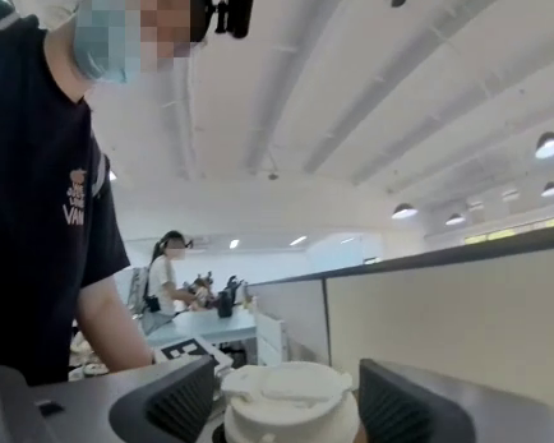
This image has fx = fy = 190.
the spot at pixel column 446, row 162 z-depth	3.50 m
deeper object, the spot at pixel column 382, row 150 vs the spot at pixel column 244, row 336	The spot at pixel column 382, row 150
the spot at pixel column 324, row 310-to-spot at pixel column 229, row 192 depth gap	3.70 m
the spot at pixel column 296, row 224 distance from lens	4.53 m
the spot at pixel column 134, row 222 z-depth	3.64 m
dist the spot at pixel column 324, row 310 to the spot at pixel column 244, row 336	0.65 m
